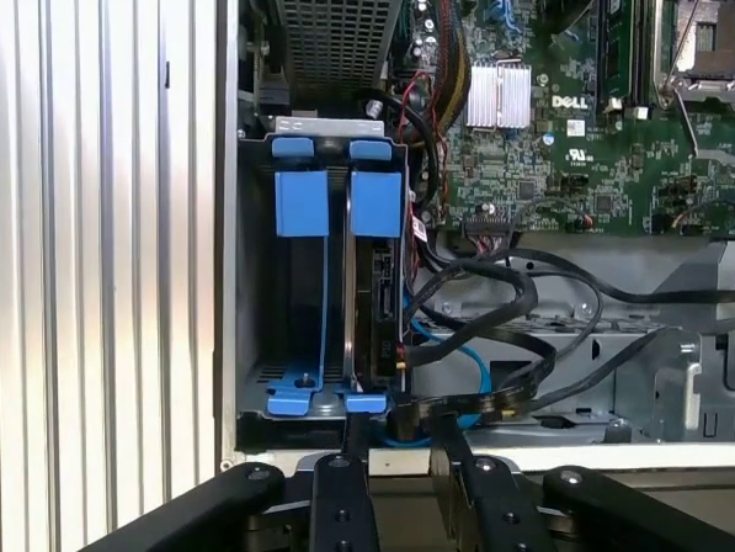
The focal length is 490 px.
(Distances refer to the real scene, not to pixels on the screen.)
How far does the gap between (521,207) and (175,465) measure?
304 millimetres

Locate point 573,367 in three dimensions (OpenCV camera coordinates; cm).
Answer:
(11.3, 5.1, 26.8)

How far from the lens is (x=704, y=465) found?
20.0cm

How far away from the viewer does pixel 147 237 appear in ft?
1.098

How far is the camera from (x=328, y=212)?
201 mm

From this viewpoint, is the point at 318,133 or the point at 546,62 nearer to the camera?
the point at 318,133

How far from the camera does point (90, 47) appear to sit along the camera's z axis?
0.329 metres

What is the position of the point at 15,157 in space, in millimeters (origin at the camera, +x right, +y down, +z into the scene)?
(-237, -80, 323)

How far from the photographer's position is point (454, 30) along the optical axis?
0.265 m

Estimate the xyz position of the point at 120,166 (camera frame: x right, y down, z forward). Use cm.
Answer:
(-17.0, -7.5, 33.2)

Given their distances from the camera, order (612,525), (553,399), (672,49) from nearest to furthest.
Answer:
(612,525), (553,399), (672,49)

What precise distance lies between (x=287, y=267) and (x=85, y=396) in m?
0.165

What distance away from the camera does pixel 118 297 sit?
0.332 m

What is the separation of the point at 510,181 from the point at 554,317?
104mm

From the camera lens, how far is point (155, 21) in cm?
33.6

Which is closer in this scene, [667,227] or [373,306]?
[373,306]

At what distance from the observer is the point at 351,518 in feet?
0.284

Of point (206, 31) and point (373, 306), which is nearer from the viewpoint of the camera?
point (373, 306)

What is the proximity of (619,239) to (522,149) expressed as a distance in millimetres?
103

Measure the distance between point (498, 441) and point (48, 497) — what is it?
0.311 m

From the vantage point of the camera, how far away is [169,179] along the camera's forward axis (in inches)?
13.26

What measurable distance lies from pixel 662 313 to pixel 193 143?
0.333 m

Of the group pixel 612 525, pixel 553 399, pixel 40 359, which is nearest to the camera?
pixel 612 525
